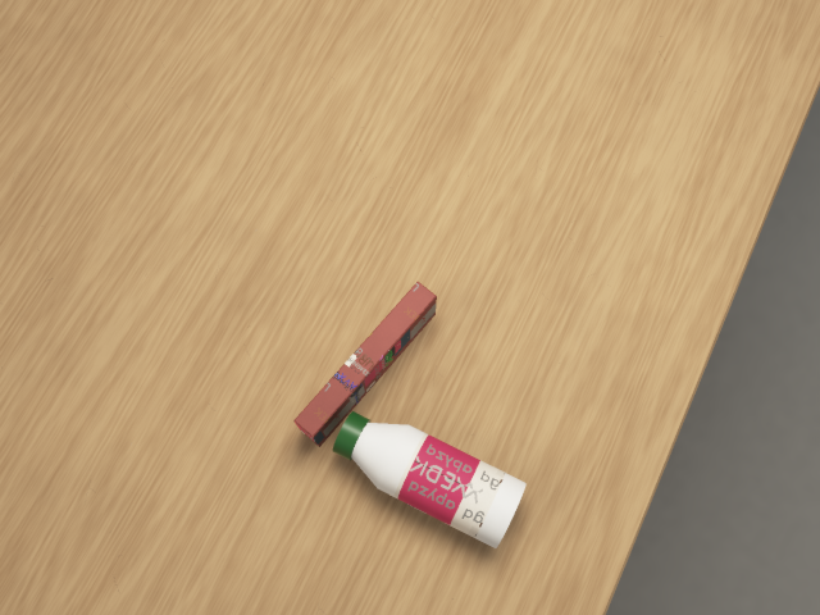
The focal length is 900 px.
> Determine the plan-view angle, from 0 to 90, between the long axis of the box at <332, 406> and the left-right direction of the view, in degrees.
50
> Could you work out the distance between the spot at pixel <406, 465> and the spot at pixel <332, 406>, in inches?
2.4
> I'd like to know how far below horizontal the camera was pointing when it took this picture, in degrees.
73
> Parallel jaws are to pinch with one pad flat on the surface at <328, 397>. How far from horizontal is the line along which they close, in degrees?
90
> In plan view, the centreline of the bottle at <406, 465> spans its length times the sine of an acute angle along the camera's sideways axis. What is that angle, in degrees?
63
